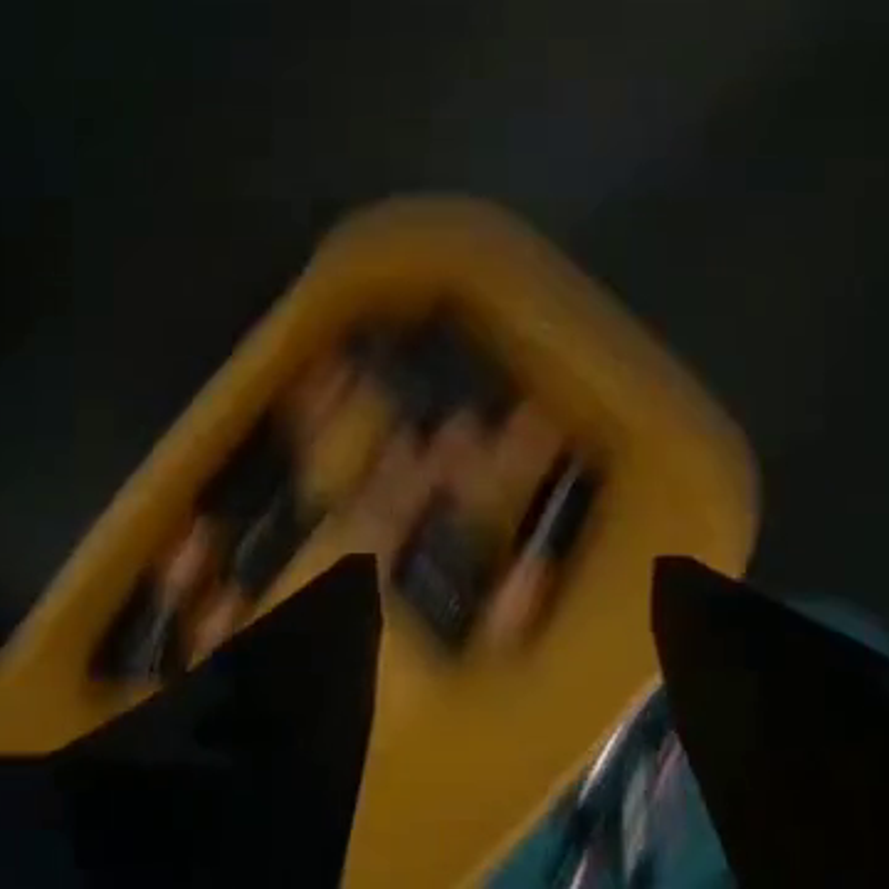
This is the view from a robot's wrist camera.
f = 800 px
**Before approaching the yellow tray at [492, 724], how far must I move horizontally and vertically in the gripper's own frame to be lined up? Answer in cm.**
0.3 cm to the right and 6.9 cm down.

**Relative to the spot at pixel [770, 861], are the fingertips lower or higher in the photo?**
Higher.

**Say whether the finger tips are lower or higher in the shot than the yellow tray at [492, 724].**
Higher.

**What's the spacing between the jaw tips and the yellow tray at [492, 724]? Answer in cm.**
9.1 cm.

